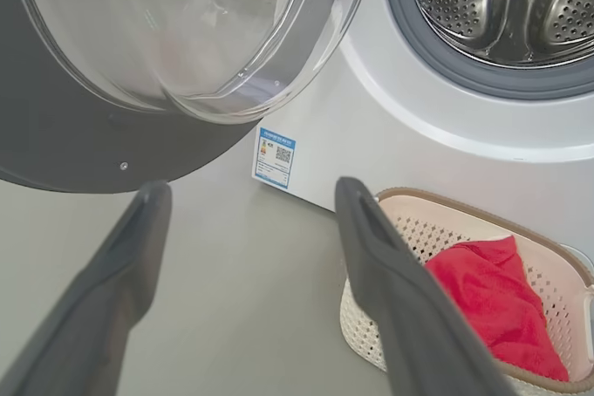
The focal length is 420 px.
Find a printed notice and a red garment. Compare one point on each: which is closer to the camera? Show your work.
Printed notice: pixel (273, 146), depth ≈ 73.2 cm
Red garment: pixel (474, 268), depth ≈ 57.0 cm
Depths: 57.0 < 73.2
Closer: red garment
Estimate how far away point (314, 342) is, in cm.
54.7
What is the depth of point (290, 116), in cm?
69.0
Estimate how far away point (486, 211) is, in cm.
62.4
